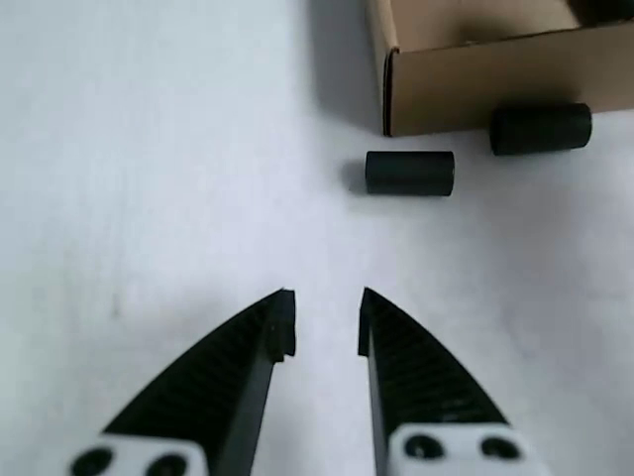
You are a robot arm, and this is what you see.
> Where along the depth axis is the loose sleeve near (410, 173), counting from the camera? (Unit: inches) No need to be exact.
approximately 7 inches
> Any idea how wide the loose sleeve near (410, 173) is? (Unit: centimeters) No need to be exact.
approximately 2 centimeters
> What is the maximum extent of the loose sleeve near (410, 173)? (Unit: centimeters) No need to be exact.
approximately 3 centimeters
